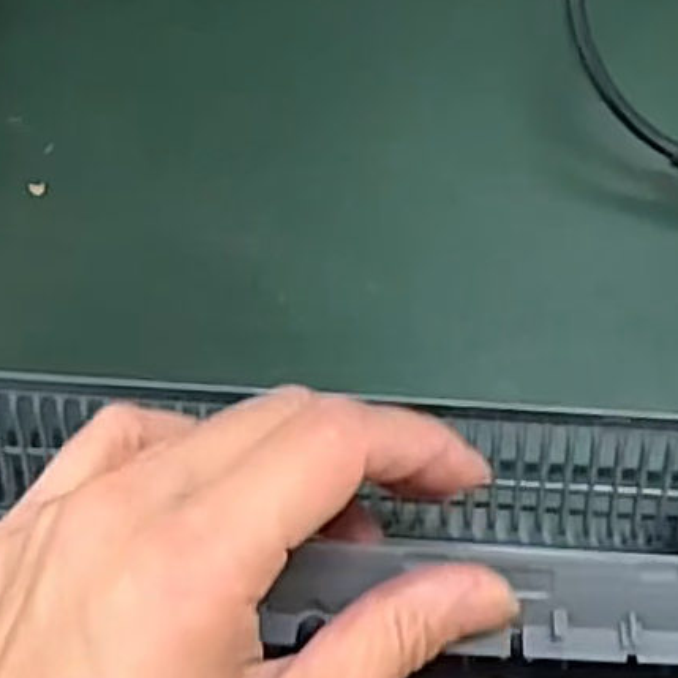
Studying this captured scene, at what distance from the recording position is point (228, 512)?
0.21m

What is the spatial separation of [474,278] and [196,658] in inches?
8.10

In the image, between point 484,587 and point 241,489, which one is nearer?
point 241,489

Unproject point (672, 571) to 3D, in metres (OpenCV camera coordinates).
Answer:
(0.079, 0.055, 0.245)

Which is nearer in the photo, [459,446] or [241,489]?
[241,489]

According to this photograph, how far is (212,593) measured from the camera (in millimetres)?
201

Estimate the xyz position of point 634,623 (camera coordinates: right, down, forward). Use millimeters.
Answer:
(71, 68, 250)

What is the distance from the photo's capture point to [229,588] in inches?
8.00

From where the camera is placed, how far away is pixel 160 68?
425 millimetres

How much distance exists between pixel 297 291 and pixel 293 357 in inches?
1.16

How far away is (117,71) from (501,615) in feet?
0.92

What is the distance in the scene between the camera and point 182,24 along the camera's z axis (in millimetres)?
436

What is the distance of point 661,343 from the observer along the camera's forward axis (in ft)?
1.17

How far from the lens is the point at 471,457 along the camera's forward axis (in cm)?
24.5

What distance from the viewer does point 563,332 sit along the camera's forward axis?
363 millimetres

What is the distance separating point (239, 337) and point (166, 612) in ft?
0.57

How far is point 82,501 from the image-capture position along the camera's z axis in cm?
22.0

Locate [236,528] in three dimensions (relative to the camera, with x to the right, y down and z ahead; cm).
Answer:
(-1.9, 3.6, 20.6)

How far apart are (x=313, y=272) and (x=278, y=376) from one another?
0.05 meters
